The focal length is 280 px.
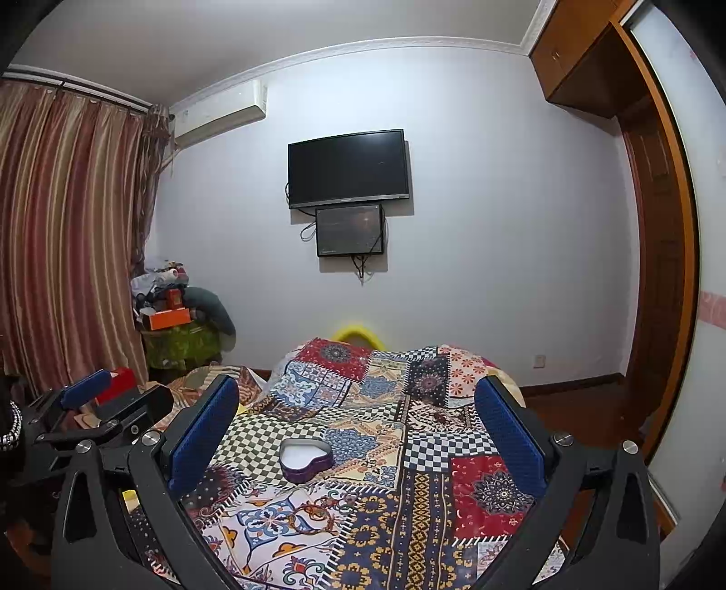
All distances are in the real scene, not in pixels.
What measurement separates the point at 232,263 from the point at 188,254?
1.507ft

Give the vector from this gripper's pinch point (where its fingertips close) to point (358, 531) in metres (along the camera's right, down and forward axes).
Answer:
(0.004, 0.254, 0.134)

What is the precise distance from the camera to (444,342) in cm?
163.9

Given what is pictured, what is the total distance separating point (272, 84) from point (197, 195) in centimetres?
103.2

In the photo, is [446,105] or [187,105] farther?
[187,105]

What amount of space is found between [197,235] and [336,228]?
3.703 ft

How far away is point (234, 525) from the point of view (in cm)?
26.0

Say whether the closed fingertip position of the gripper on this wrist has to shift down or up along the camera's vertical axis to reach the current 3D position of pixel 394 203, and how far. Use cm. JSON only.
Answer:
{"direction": "up", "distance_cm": 59.9}

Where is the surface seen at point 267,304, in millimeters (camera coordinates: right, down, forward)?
(-579, 35, 1825)

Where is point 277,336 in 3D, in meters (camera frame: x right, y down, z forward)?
(-0.519, 0.254, 1.850)

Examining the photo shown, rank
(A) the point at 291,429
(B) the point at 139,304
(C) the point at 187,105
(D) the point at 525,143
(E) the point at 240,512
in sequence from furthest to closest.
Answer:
(C) the point at 187,105
(B) the point at 139,304
(D) the point at 525,143
(A) the point at 291,429
(E) the point at 240,512

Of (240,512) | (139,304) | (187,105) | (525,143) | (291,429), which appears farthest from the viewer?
(187,105)

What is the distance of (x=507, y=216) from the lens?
143.3 cm

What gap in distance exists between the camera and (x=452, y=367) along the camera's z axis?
2.889ft

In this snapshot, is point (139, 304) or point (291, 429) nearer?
point (291, 429)

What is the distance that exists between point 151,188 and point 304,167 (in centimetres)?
141.5

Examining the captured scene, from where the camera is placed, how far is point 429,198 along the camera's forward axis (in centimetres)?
151.6

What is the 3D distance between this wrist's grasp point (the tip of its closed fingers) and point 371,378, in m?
0.821

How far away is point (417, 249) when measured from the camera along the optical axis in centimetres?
158.2

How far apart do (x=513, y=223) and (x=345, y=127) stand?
3.904ft

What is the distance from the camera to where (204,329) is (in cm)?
173.7

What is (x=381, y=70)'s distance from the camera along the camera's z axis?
1410 millimetres

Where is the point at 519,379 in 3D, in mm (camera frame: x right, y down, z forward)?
(1103, 530, 1578)

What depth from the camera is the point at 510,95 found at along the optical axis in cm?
126.7

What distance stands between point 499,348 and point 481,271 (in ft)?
1.654

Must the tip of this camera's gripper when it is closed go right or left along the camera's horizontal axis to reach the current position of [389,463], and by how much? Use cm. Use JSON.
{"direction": "right", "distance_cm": 6.0}

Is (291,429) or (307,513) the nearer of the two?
(307,513)
